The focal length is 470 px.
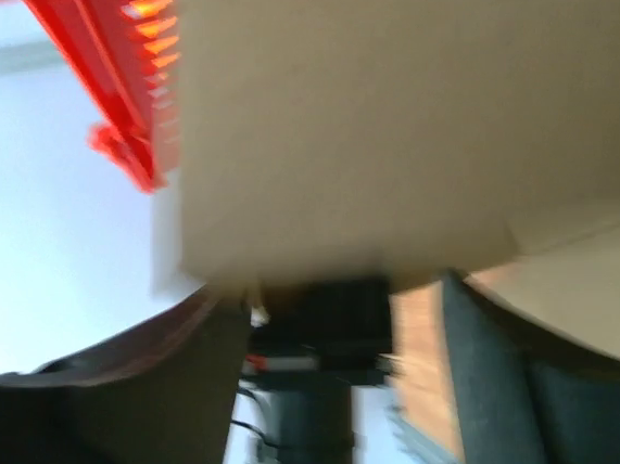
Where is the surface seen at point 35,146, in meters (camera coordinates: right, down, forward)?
(-0.417, -0.130, 0.737)

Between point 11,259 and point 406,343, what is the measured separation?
584 mm

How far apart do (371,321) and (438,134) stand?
0.640ft

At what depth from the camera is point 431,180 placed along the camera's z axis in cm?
11.0

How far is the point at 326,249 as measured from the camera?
0.114 meters

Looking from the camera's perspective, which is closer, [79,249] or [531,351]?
[531,351]

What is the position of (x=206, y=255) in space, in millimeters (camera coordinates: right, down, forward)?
(-25, 6, 117)

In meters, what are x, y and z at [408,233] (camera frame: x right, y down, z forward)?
(0.024, 0.000, 0.112)

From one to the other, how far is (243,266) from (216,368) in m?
0.025

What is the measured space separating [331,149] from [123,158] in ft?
0.732

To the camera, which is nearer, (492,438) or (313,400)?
(492,438)

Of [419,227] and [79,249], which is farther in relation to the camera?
[79,249]

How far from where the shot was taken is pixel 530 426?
0.237 feet

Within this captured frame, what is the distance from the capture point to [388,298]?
0.972 ft

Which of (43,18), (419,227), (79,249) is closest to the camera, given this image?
(419,227)

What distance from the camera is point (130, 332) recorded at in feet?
0.319

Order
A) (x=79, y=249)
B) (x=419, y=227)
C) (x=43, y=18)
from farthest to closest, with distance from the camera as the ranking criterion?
(x=79, y=249), (x=43, y=18), (x=419, y=227)

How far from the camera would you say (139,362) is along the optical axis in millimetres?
79

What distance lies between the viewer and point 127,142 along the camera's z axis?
280mm

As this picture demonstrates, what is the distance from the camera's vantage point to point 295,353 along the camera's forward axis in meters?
0.265

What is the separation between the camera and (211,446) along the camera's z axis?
11.0 centimetres

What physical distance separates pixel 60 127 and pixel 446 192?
0.776 meters
